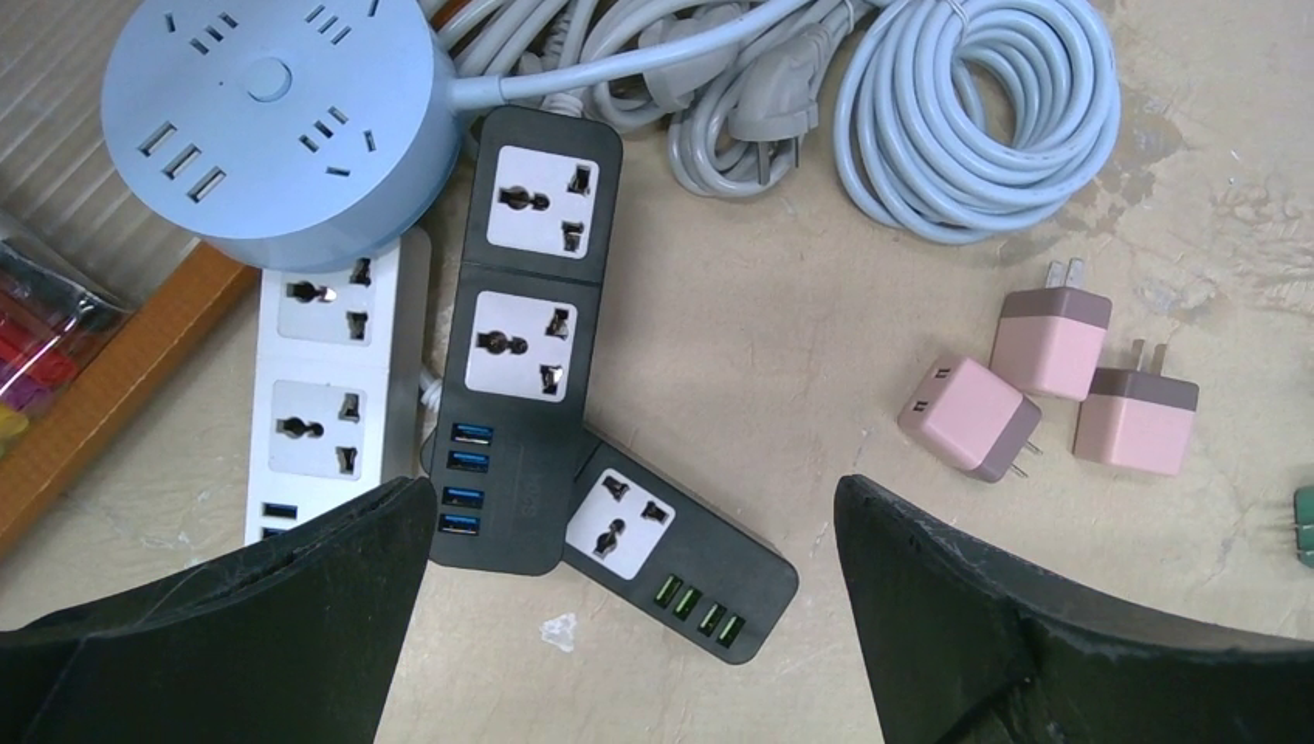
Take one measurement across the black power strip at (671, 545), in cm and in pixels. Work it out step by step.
Real size ≈ 4.9 cm
Edge pixels: (634, 605), (700, 501)
Apparent size = √((700 - 634)² + (605 - 501)²) = 123 px
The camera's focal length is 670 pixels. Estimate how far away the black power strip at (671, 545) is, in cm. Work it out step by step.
Distance from the camera = focal length · real size / apparent size = 670 · 4.9 / 123 = 26.7 cm
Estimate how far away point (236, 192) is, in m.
0.204
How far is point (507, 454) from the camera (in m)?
0.227
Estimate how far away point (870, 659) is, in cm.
12.5
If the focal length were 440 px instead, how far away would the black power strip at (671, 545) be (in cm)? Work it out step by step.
Distance from the camera = focal length · real size / apparent size = 440 · 4.9 / 123 = 17.5 cm
